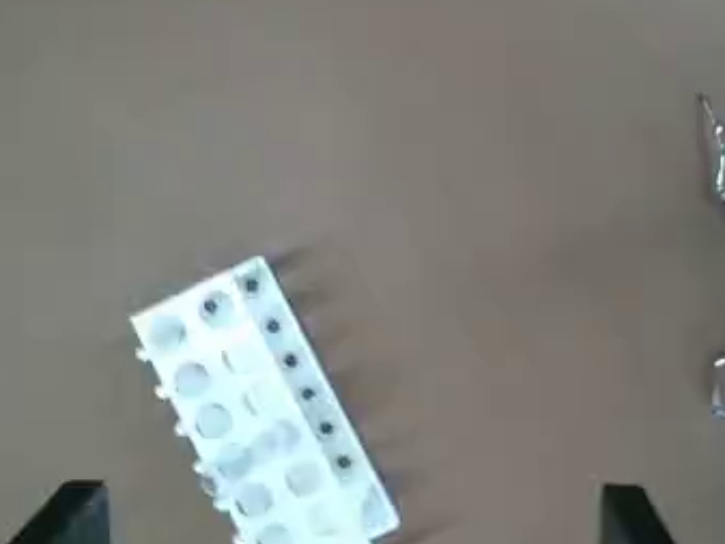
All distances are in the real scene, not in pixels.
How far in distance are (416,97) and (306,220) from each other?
0.383ft

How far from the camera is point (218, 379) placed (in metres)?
0.521

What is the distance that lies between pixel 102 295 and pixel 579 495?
377 mm

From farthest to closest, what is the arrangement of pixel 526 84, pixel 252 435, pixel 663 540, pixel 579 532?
pixel 579 532, pixel 526 84, pixel 252 435, pixel 663 540

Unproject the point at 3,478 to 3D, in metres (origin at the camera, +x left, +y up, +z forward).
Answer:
(0.269, -0.155, 0.649)

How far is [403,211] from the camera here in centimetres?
59.2

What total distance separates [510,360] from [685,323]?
126 millimetres

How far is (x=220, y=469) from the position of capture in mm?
530

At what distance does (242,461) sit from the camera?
1.729 ft

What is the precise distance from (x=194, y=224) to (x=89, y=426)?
6.78 inches

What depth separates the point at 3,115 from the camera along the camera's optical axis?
61.2cm

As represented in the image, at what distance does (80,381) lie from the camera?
63.3 centimetres

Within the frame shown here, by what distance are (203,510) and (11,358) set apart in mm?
182

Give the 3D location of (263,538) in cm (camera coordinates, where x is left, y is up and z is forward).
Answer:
(6.1, -16.6, 53.4)

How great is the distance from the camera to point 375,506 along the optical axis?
610 mm

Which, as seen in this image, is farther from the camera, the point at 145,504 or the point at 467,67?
the point at 145,504

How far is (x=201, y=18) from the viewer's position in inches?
23.15

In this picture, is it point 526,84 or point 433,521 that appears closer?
point 526,84

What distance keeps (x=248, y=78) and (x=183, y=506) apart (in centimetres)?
31.9

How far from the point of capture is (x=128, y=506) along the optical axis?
0.642m

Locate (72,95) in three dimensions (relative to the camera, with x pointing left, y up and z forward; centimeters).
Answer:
(20.8, 12.8, 60.5)

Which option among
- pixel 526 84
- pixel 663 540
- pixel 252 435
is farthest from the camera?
pixel 526 84

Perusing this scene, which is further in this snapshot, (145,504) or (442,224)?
(145,504)
